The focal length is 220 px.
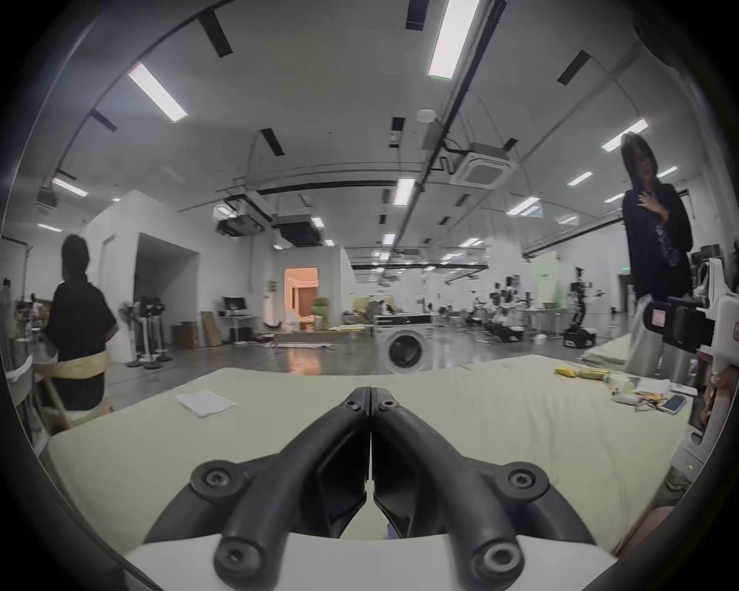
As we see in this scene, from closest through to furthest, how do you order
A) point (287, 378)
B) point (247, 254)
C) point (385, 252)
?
point (287, 378)
point (247, 254)
point (385, 252)

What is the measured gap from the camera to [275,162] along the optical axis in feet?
17.47

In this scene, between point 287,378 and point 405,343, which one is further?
point 405,343

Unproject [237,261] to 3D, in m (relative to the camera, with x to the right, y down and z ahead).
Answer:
(-4.088, -1.063, 5.866)

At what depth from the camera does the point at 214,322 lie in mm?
4597

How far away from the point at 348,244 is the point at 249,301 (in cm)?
472.3

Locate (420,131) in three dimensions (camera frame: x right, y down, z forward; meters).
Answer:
(1.297, -4.205, 4.455)

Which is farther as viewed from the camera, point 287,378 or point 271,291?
point 271,291

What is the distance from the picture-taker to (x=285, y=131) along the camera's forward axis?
4148 mm

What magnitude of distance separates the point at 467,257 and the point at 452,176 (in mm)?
5957

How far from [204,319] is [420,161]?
734.6 centimetres

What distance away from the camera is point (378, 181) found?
14.955ft

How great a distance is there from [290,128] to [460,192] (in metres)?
6.38

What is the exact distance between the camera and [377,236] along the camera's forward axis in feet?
29.79

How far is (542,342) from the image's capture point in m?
3.63

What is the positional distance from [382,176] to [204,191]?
6405mm

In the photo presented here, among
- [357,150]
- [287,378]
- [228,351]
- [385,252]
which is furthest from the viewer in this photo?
[385,252]

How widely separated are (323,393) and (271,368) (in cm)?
279.2

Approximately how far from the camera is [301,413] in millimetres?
637

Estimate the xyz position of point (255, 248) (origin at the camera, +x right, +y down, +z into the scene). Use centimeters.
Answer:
(-370.3, -153.8, 631.4)

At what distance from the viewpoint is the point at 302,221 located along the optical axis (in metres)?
5.59

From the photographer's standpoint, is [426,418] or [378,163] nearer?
[426,418]

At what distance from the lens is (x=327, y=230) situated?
9.19 m
